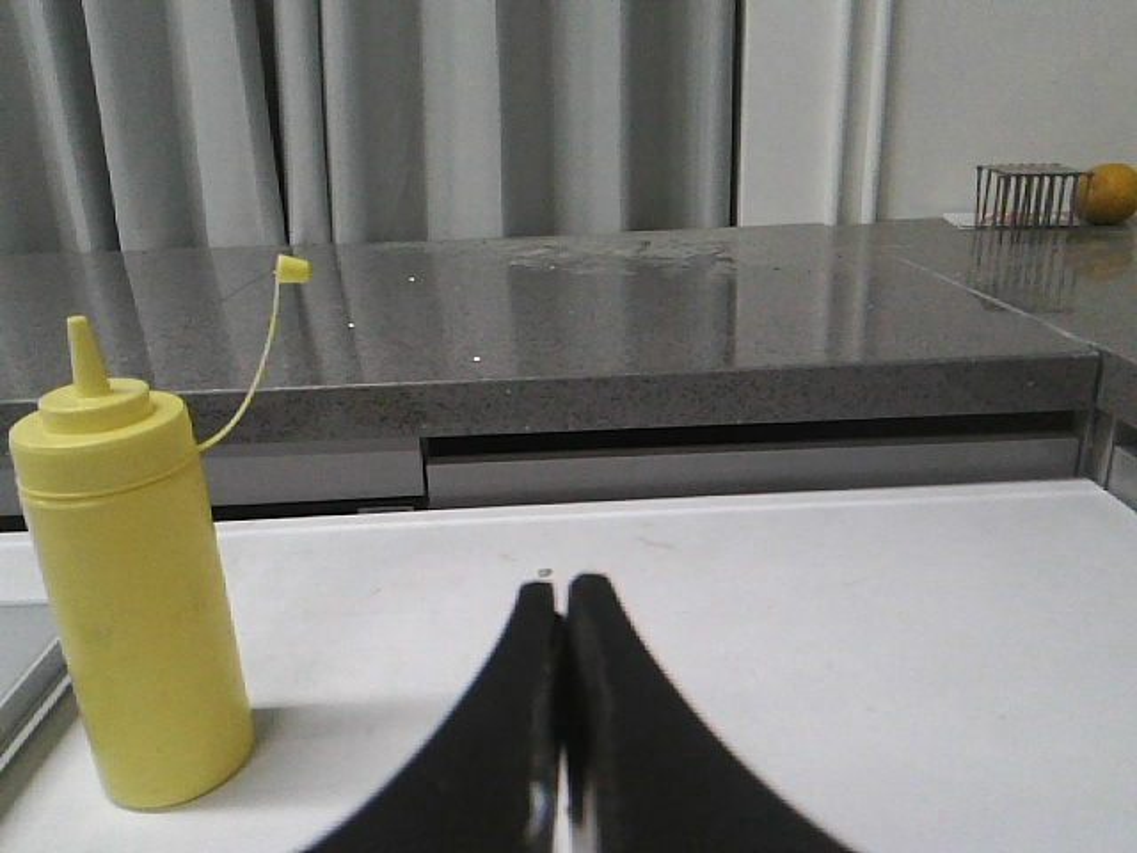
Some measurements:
Query: From the camera's view, which side of the bottle @ (109,461) should I push, right or left, to slide it toward the orange fruit @ (1107,196)?
Result: left
Query: When the bottle @ (109,461) and the orange fruit @ (1107,196) are slid together sideways, which edge of the bottle @ (109,461) makes contact, right or left?
Result: right
Query: With +z pointing forward from the camera, does the orange fruit @ (1107,196) have the greater z coordinate compared with the bottle @ (109,461)?
Result: yes
Query: A laser rangefinder at the camera fires one pulse that strikes both the orange fruit @ (1107,196) and the bottle @ (109,461). Does the reflection off the orange fruit @ (1107,196) come back later?
Result: yes
